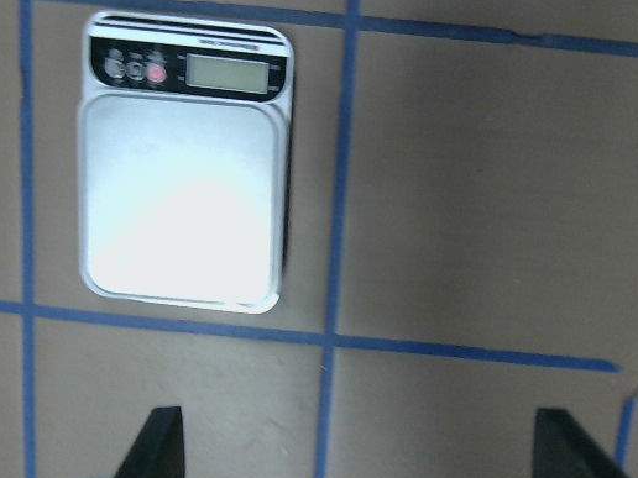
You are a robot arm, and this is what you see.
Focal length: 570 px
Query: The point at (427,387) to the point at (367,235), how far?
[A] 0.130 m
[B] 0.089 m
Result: A
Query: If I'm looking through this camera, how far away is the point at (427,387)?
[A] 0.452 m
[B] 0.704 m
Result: A
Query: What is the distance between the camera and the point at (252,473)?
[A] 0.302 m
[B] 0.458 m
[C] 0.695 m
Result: B
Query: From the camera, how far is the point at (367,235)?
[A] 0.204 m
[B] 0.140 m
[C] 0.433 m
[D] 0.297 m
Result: C
